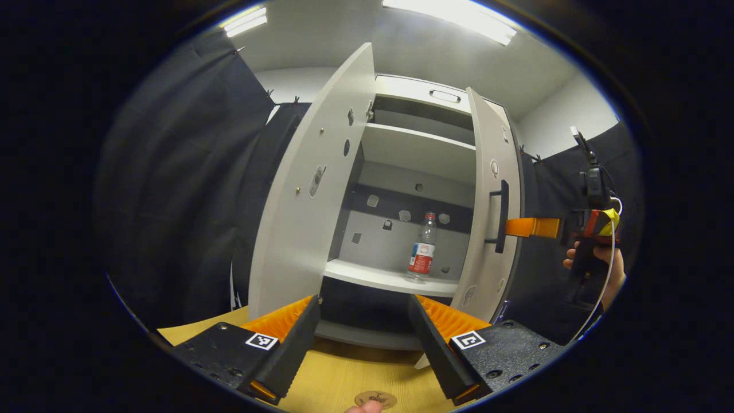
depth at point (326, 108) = 21.6 cm
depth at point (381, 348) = 35.3 cm
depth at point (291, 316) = 10.1 cm
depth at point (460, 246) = 65.5 cm
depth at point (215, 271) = 63.7 cm
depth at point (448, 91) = 48.6 cm
